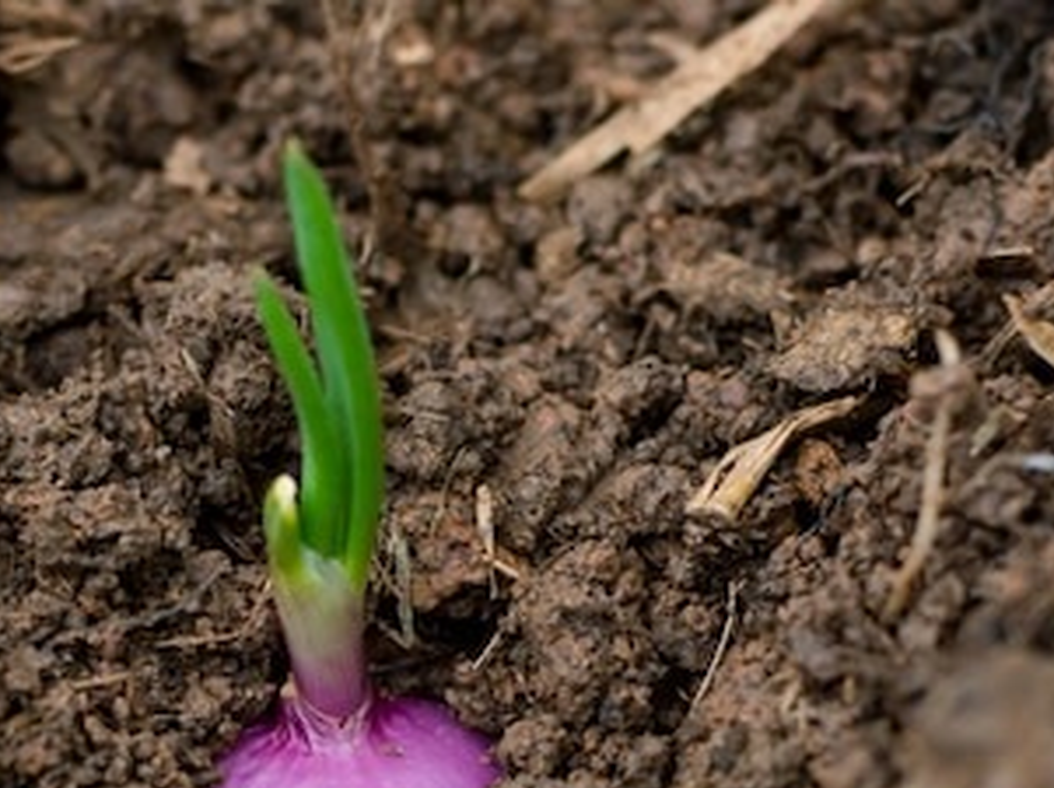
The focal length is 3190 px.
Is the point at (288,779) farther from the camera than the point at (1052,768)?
yes
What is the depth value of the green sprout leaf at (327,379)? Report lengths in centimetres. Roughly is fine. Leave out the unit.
32
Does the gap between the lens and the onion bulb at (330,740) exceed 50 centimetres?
no
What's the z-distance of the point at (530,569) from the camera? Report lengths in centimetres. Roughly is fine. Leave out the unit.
36
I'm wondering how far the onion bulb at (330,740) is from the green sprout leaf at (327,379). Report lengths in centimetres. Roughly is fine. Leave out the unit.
5
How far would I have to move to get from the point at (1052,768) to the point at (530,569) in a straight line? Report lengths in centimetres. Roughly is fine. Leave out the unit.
10
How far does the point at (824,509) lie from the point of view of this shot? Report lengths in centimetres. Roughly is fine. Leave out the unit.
34
